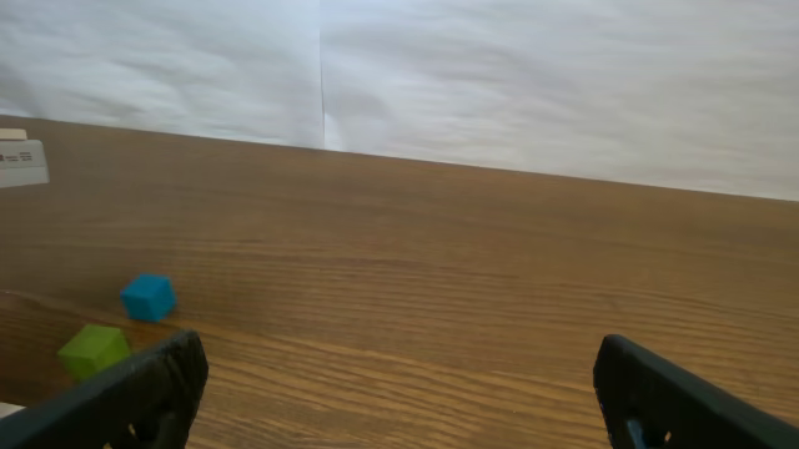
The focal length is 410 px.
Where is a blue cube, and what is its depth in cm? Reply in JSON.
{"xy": [147, 297], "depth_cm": 32.0}
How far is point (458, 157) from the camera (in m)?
0.627
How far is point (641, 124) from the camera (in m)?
0.553
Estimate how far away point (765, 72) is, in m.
0.495
